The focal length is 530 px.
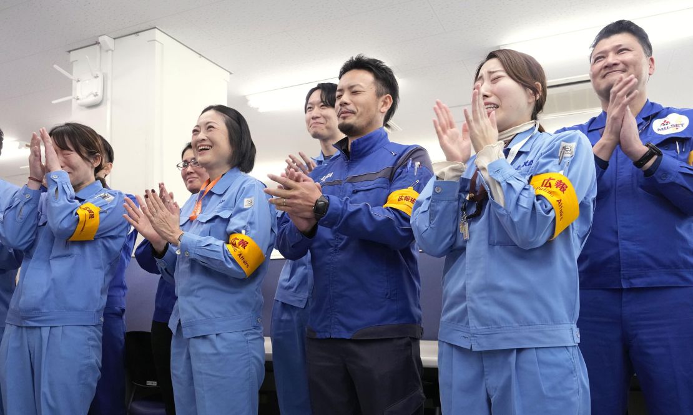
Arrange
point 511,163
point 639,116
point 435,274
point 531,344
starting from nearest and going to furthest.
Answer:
point 531,344 < point 511,163 < point 639,116 < point 435,274

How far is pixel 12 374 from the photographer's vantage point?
2.08 meters

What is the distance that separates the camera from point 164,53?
4258mm

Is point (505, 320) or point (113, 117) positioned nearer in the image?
point (505, 320)

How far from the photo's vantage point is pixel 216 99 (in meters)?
4.82

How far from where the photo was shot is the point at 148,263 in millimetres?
2455

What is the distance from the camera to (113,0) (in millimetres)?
3805

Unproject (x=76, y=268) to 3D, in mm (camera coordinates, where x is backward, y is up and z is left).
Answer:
(-2180, -249, 1109)

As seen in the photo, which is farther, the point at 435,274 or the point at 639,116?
the point at 435,274

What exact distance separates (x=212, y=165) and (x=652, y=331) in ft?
5.28

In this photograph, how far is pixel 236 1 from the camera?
3809 millimetres

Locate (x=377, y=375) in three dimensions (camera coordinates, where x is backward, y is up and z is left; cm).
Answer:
(-155, -49, -9)

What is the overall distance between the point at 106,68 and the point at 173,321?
3239 millimetres

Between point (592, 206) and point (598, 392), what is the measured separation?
556 millimetres

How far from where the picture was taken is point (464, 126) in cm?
154

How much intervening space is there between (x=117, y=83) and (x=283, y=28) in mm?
1434

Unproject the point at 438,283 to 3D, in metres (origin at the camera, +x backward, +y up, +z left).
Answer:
(-2.60, -0.37, -0.45)

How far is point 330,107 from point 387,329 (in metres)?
1.26

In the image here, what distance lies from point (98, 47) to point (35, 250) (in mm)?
2803

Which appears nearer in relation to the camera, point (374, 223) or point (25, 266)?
point (374, 223)

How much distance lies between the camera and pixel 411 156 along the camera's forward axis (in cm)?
184

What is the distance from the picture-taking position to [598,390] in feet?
4.95

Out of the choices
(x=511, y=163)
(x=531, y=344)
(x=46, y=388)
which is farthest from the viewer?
(x=46, y=388)
